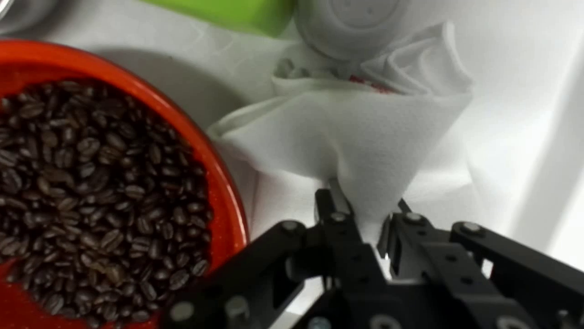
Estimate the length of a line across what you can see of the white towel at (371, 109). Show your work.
True size ≈ 8.3 cm
Edges: (286, 52), (431, 150)
Size in the image = √((431 − 286)² + (150 − 52)²) = 175 px
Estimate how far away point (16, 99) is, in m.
0.151
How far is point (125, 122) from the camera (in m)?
0.159
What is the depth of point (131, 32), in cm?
16.8
